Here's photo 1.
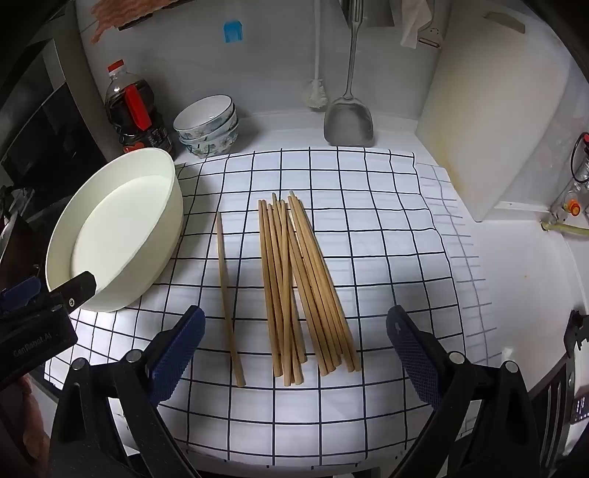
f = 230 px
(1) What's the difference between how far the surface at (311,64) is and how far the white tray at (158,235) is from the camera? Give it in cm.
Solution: 9.2 centimetres
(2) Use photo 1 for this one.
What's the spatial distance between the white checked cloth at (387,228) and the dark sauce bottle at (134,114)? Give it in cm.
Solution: 46.4 centimetres
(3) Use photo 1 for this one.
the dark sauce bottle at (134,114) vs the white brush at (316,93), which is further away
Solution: the white brush
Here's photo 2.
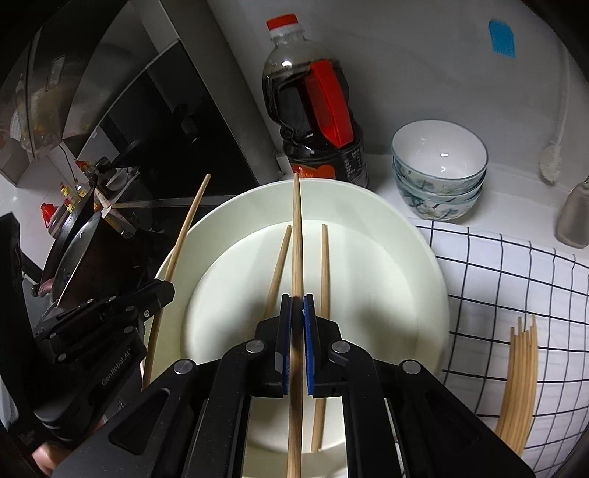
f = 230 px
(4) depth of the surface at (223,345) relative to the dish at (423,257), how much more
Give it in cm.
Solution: 6.5 centimetres
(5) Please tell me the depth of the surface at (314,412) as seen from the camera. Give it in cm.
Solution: 15.3 centimetres
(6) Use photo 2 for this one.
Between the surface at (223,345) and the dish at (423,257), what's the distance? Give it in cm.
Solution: 21.0 centimetres
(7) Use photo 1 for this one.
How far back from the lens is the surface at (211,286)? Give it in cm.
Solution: 26.5 centimetres
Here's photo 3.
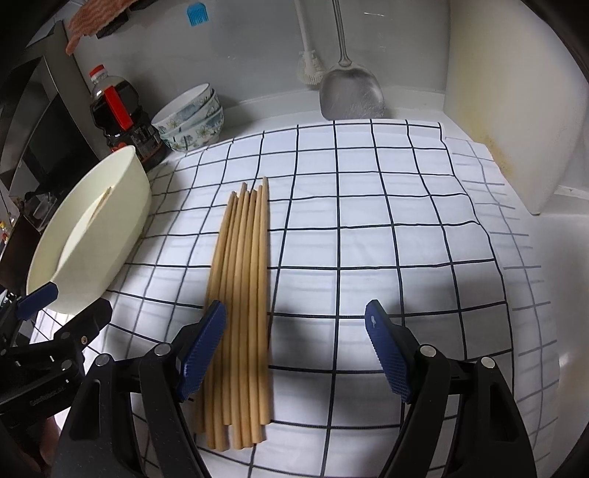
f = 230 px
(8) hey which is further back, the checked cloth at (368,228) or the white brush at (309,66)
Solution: the white brush
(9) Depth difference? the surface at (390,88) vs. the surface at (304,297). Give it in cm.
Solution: 13.5 centimetres
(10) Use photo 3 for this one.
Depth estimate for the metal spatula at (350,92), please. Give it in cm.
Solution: 24.7 centimetres
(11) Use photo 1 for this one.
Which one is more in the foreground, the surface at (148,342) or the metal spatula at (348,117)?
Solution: the surface at (148,342)
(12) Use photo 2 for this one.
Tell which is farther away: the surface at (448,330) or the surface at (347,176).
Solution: the surface at (347,176)
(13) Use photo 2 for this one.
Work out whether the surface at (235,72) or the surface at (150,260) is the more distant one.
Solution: the surface at (150,260)
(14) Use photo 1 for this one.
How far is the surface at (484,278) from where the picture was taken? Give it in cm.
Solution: 25.5 centimetres
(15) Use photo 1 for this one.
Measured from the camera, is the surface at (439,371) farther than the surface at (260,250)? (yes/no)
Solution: no
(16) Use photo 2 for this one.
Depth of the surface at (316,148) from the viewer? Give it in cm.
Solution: 23.2 centimetres
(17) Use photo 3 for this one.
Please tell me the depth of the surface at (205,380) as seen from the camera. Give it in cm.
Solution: 13.6 centimetres
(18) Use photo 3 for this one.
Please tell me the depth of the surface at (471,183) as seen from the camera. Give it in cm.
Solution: 19.5 centimetres
